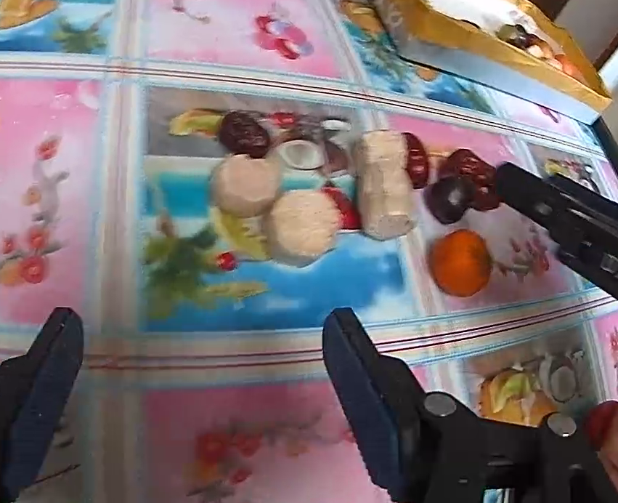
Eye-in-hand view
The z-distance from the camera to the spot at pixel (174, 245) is 7.0 in.
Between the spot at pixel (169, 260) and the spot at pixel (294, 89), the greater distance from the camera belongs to the spot at pixel (294, 89).
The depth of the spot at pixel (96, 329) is 5.9 in.
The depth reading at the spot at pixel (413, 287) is 8.6 in.
